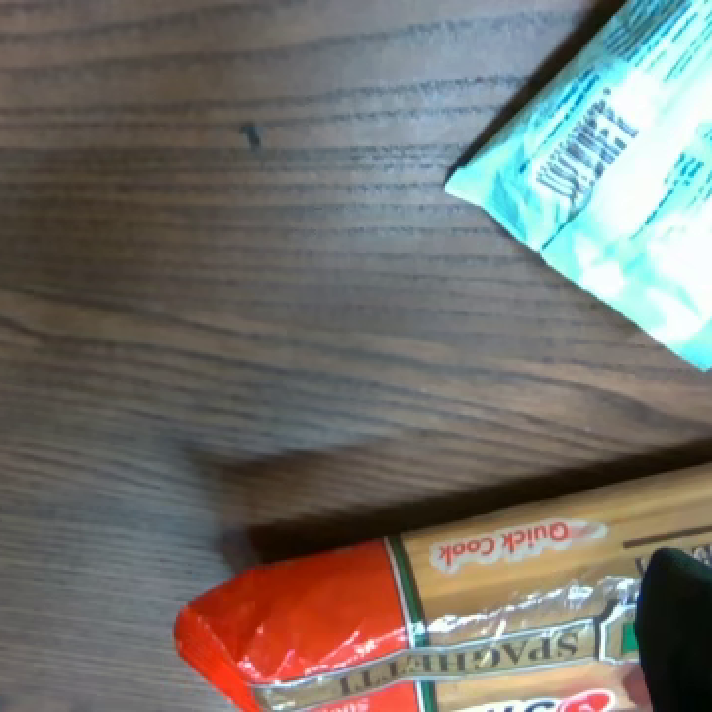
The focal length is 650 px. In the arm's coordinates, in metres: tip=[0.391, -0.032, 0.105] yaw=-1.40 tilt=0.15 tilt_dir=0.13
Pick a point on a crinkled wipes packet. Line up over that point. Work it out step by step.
Crinkled wipes packet: pixel (649, 175)
Going straight down, the gripper lands at: (284, 357)
Error right in the picture ≈ 0.090 m
Error up in the picture ≈ 0.058 m
Picture right, in the arm's axes = (cos(yaw), sin(yaw)) = (cos(-1.40), sin(-1.40)) = (0.170, -0.985)
Picture up, in the arm's axes = (-sin(yaw), cos(yaw)) = (0.985, 0.170)
Move = error right × picture right + error up × picture up = 0.090 × (0.170, -0.985) + 0.058 × (0.985, 0.170) = (0.072, -0.079) m
Goal = tip + move = (0.391, -0.032) + (0.072, -0.079) = (0.463, -0.111) m
Length of the move = √(0.072² + (-0.079)²) = 0.107 m
Lined up already (within 0.02 m)? 0.107 ≥ 0.02, so no
